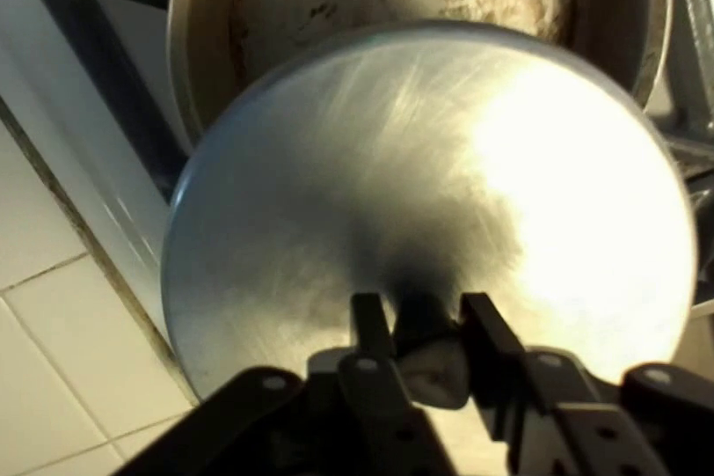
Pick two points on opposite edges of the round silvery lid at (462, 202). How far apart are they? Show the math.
Real size ≈ 14.3 cm
Endpoints: (172, 214), (686, 194)
Apparent size = √((686 - 172)² + (214 - 194)²) = 514 px
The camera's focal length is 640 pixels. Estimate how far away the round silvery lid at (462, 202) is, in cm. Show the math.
Distance = focal length × real size / apparent size = 640 × 14.3 / 514 = 17.8 cm
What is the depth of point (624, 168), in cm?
17.2
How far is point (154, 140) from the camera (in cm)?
31.9
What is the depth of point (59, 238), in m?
0.34
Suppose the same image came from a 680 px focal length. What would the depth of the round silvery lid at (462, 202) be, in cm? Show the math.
Distance = focal length × real size / apparent size = 680 × 14.3 / 514 = 18.9 cm
